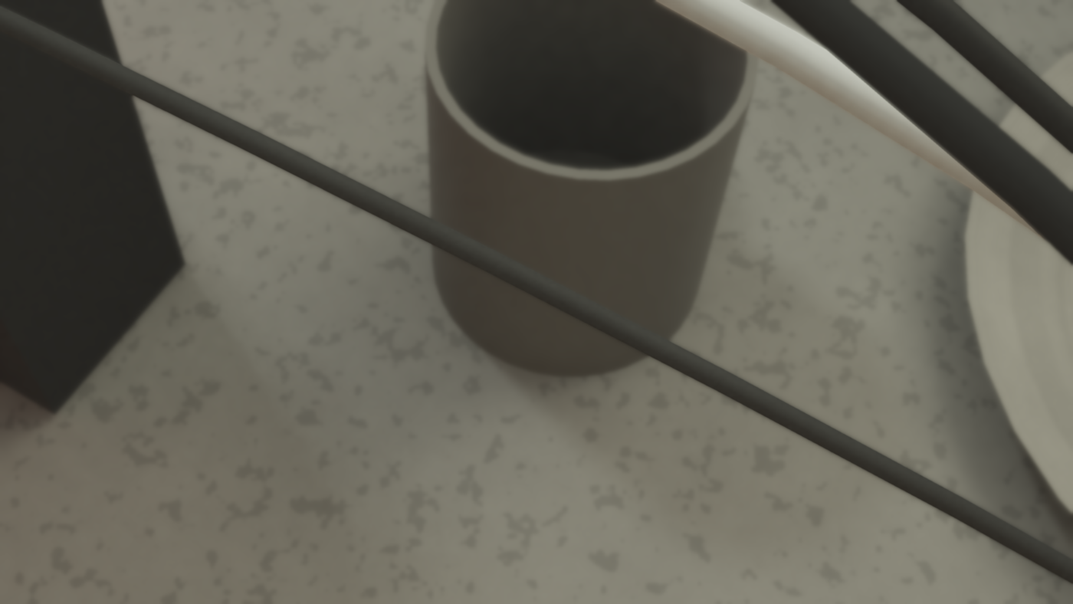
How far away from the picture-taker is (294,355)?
44.3 cm

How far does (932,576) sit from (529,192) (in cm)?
17.0

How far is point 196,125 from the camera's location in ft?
0.603

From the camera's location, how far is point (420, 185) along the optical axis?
1.572ft

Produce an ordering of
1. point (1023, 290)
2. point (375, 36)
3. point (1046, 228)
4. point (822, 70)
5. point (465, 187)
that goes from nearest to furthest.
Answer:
point (1046, 228), point (822, 70), point (465, 187), point (1023, 290), point (375, 36)

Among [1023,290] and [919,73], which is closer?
[919,73]

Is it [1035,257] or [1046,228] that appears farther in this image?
[1035,257]

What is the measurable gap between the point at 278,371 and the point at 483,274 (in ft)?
0.256

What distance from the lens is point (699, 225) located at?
0.396 metres

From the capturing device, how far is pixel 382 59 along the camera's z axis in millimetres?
507

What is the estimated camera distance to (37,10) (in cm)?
33.0

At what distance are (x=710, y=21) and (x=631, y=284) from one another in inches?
8.62

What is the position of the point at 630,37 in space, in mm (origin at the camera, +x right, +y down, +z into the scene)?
(29, -81, 430)

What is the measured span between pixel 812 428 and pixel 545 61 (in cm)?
27.6

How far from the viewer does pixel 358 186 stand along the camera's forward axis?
0.599ft

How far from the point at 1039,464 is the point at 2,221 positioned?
0.968 ft

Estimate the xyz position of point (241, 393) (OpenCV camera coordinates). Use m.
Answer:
(-0.092, 0.028, 0.435)

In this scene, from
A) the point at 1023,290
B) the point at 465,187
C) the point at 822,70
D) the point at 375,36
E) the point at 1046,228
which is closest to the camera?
the point at 1046,228

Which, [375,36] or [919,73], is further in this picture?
[375,36]

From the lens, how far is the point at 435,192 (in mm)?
409

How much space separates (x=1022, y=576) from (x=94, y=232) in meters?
0.288

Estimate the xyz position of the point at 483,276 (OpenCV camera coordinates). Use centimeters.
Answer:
(-1.5, -0.7, 41.0)

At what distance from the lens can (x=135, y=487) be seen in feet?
1.372
